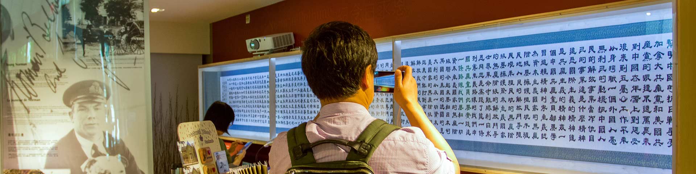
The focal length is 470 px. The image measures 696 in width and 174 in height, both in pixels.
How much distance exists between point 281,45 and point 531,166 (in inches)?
106

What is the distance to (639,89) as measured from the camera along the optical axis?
2.09m

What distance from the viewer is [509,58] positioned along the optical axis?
2543 mm

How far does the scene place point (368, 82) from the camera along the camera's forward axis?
1005 mm

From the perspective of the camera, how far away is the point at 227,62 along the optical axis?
16.2 ft

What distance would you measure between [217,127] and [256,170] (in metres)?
1.79

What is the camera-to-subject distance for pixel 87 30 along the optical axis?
1.80 metres

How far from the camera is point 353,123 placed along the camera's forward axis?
3.07 feet

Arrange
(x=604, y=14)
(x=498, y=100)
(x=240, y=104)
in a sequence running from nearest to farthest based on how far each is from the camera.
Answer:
(x=604, y=14), (x=498, y=100), (x=240, y=104)

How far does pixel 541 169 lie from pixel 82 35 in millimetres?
2198

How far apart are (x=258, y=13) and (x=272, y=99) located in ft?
4.08

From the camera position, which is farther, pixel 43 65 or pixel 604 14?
pixel 604 14

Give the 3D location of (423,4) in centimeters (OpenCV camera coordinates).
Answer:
(54, -58, 335)

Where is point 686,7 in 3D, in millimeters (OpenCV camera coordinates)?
(977, -229, 1366)

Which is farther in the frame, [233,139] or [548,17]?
[233,139]

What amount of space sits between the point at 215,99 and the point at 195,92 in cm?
121

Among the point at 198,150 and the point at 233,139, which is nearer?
the point at 198,150

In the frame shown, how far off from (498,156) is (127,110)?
6.20ft

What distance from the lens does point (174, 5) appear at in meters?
4.82

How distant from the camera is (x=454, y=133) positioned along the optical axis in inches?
113

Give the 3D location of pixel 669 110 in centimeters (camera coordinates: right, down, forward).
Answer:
(137, 10, 201)

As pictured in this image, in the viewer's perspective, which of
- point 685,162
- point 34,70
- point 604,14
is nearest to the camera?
point 685,162

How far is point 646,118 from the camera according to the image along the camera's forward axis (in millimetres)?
2072
